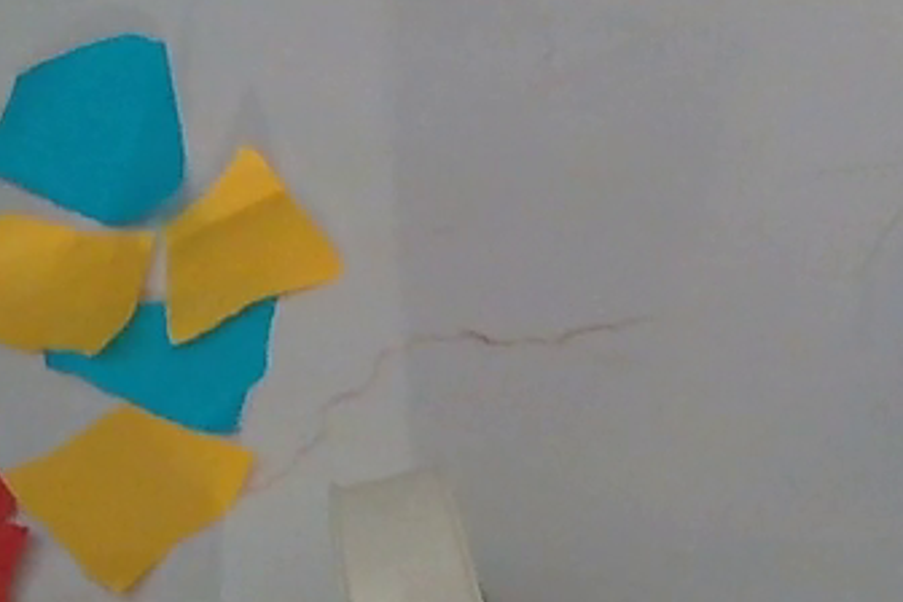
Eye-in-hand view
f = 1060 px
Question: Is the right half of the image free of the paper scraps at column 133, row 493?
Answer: yes

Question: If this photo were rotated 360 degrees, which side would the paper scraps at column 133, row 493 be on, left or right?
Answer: left

